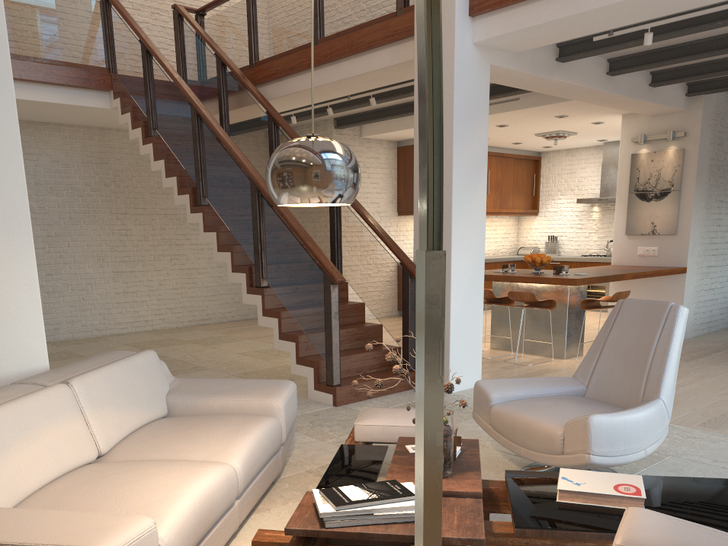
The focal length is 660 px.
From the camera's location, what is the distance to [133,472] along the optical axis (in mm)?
2678

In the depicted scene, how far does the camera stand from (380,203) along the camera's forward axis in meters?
11.0

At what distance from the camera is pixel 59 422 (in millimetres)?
2821

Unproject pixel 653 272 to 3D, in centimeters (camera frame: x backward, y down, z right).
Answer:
(-780, 0, 333)

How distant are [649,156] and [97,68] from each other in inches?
264

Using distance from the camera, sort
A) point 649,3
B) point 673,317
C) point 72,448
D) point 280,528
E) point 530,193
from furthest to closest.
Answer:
point 530,193 → point 649,3 → point 673,317 → point 280,528 → point 72,448

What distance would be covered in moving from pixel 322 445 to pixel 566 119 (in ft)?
21.7

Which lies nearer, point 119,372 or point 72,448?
point 72,448

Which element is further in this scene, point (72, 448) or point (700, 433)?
point (700, 433)

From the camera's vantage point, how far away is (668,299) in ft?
28.0

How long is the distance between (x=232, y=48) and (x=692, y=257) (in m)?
6.15

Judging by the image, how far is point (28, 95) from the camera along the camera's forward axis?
766 cm

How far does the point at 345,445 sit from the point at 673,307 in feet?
6.39

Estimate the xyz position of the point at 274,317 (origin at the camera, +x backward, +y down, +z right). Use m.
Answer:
(-5.98, 0.40, -0.81)

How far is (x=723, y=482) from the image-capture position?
2722mm

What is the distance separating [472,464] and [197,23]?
23.7ft

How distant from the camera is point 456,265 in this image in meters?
5.76

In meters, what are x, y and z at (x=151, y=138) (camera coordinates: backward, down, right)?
(-7.52, -1.42, -2.30)

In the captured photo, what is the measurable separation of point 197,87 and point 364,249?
3571 mm

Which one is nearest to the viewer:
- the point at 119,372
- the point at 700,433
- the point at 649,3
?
the point at 119,372

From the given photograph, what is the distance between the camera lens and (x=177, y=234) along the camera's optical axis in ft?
33.9

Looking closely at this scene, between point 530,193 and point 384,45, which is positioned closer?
point 384,45

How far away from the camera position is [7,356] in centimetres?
342
